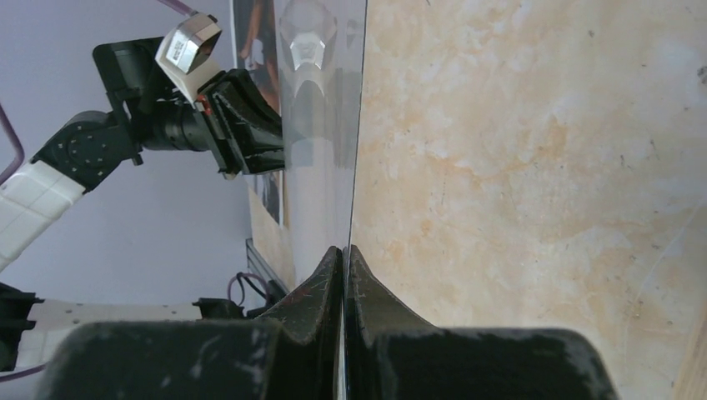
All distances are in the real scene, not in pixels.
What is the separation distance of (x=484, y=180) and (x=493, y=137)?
26 millimetres

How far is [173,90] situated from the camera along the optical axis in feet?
1.27

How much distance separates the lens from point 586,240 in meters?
0.16

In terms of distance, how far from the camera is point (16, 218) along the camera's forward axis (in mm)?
355

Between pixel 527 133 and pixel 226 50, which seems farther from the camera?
pixel 226 50

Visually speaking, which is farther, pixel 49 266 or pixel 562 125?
pixel 49 266

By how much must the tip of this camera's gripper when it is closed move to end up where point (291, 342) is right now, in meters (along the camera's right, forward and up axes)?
(-0.003, -0.109, 0.005)

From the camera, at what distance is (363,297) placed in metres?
0.09

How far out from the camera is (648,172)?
138 mm

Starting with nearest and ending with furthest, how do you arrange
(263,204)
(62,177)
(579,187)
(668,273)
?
(668,273) → (579,187) → (62,177) → (263,204)

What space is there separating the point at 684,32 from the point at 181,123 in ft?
1.28

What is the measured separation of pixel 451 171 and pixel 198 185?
683 millimetres

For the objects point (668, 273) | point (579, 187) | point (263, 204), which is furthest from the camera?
point (263, 204)

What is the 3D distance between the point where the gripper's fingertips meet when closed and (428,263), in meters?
0.13

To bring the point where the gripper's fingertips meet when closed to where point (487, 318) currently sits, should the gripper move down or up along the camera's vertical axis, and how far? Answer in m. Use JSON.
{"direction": "down", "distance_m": 0.051}

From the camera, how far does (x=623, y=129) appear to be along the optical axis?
14.3cm

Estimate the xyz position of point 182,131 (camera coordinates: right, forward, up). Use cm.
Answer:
(-18.3, 38.1, 7.6)

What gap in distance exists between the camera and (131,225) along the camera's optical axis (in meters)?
0.74

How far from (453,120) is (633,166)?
10.3cm

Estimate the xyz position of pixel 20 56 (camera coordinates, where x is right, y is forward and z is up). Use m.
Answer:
(-0.565, 0.605, 0.248)

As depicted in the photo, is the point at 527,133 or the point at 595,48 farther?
the point at 527,133

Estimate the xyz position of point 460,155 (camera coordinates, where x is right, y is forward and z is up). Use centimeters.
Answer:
(6.6, 22.3, 2.9)

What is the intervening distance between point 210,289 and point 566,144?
84.3 centimetres

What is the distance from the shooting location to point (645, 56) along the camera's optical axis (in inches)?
5.26

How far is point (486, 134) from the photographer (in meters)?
0.20

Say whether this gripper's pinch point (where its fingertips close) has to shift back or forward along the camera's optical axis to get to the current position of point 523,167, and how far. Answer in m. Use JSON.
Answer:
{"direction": "forward", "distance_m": 0.036}
